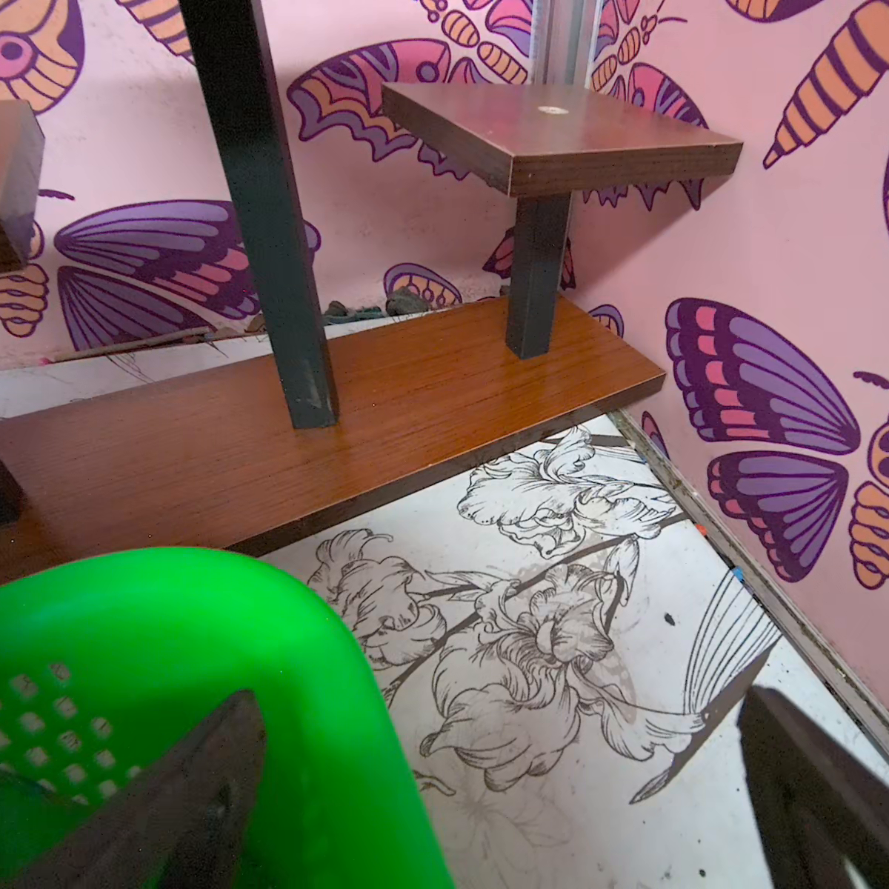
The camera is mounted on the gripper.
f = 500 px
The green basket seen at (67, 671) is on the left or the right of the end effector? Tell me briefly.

From what I can see, left.

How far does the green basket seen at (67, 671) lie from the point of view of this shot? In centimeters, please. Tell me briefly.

About 13.2 cm.

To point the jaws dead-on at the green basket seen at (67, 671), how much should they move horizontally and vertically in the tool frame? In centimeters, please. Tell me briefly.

It's 11.6 cm left and 2.4 cm down.

